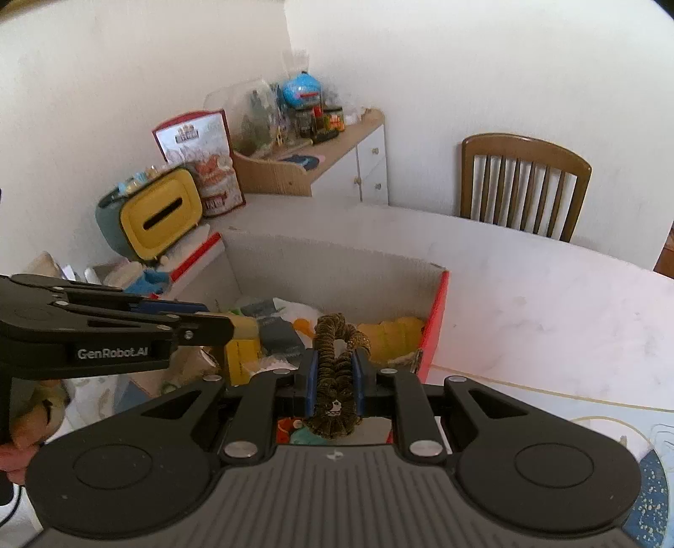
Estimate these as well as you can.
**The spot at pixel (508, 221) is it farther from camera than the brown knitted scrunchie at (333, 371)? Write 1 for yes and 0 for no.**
1

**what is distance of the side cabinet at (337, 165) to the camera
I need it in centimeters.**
77.3 cm or so.

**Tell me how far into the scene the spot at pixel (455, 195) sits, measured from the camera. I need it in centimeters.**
I'd estimate 113.3 cm.

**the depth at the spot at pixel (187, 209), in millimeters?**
Around 568 mm.

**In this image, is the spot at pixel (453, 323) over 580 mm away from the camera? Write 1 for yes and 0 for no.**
0

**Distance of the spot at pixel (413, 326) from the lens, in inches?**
The depth is 11.9 in.

